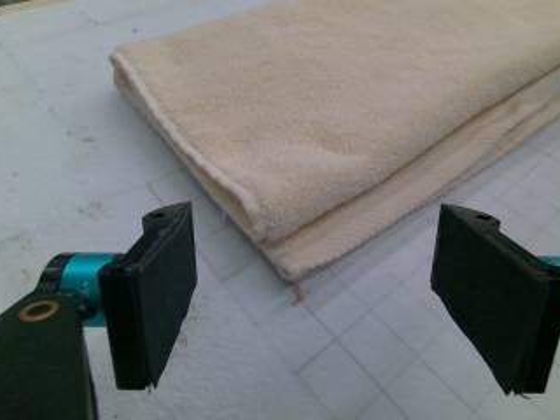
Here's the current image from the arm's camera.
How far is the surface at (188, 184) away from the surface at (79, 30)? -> 21.2 centimeters
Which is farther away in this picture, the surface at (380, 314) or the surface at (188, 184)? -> the surface at (188, 184)
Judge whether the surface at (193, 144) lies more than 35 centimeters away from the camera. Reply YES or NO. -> NO
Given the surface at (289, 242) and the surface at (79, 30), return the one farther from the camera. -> the surface at (79, 30)
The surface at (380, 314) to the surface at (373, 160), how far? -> 7.0 centimeters
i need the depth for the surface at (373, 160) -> 17.8 centimeters
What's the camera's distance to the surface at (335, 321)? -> 14.9 centimeters
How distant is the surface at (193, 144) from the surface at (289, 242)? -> 6.9 centimeters
